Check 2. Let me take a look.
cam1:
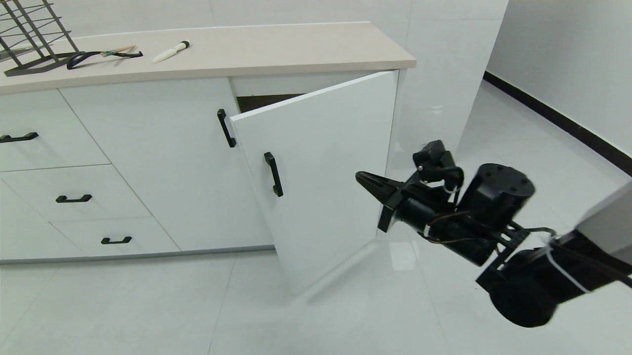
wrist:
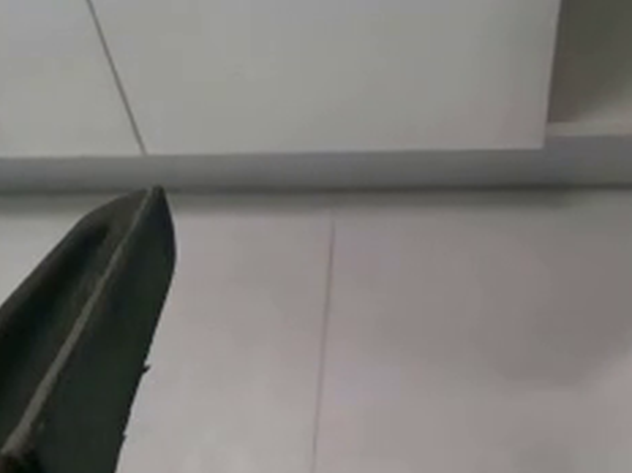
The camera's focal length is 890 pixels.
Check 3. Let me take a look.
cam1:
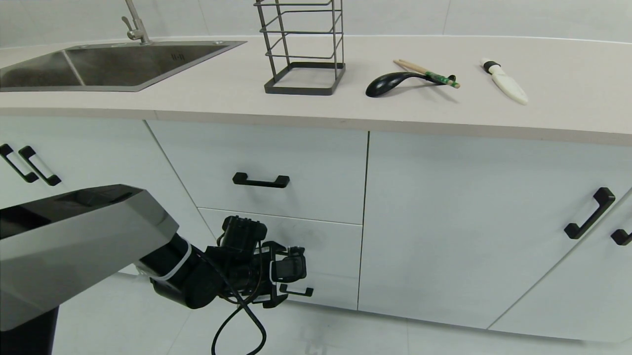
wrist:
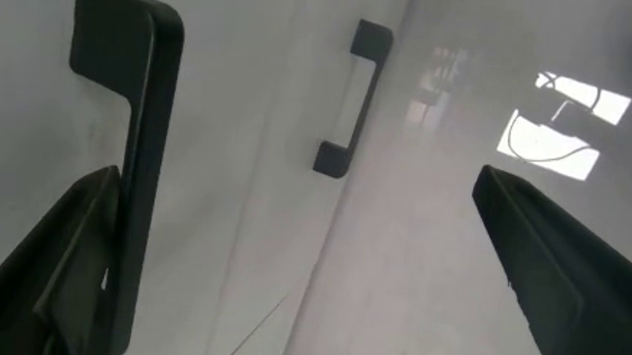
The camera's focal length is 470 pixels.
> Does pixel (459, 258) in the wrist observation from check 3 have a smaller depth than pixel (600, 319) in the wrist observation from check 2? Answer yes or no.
yes
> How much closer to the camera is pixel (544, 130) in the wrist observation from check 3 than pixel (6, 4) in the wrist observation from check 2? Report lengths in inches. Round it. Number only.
12
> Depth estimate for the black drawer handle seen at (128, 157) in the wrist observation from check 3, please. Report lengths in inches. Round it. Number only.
5
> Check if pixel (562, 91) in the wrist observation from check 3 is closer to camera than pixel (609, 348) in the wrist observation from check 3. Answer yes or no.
no
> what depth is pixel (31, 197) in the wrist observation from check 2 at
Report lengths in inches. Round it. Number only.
41
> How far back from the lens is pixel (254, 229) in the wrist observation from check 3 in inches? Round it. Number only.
11
